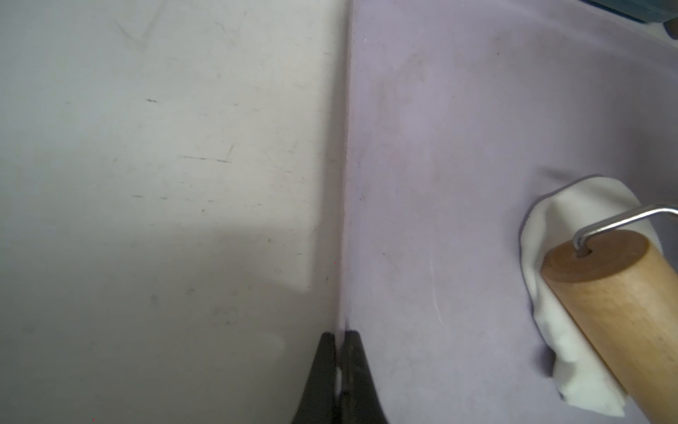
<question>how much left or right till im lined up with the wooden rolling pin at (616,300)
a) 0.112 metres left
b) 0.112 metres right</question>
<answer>b) 0.112 metres right</answer>
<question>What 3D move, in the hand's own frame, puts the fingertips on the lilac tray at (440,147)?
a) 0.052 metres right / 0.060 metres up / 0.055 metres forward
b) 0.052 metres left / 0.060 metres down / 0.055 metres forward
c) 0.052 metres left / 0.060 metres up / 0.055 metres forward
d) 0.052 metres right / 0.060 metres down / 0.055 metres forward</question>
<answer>a) 0.052 metres right / 0.060 metres up / 0.055 metres forward</answer>
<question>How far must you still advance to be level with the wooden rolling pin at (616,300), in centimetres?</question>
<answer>0.6 centimetres.</answer>
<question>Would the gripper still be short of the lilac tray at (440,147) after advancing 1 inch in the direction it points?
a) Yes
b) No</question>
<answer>a) Yes</answer>
